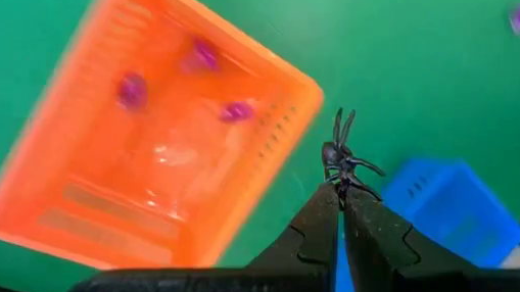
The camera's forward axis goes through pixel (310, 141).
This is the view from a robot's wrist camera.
What are the coordinates, in cm, of the small purple trinket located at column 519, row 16 in a camera-centered frame with axes x right, y down, z forward?
(17.4, -10.3, 27.2)
